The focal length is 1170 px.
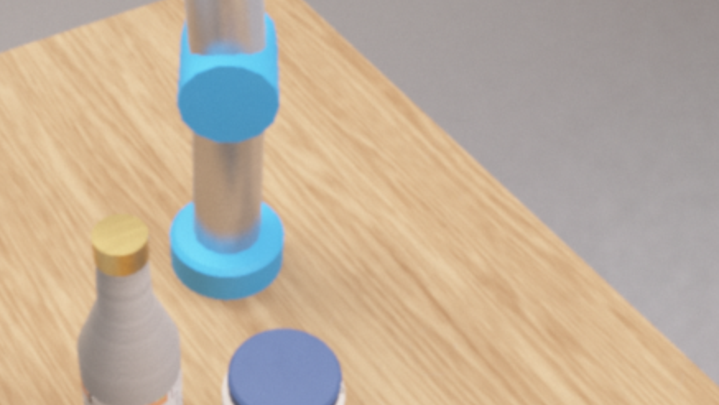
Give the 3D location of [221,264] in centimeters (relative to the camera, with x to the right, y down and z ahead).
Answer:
(-10.3, 4.6, 86.7)

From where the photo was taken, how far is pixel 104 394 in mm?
671

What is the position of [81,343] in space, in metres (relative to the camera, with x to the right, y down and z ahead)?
(-0.160, 0.081, 0.668)

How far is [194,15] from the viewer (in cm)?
72.4

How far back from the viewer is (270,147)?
101.2 cm

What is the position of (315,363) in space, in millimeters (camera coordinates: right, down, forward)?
(-28, 101, 738)

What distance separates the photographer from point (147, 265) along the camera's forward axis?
0.630 metres

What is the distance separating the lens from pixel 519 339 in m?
0.887

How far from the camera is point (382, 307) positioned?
89.7 centimetres

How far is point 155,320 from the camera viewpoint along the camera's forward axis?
657 mm

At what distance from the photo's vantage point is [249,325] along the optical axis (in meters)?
0.874

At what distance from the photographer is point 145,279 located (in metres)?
0.633
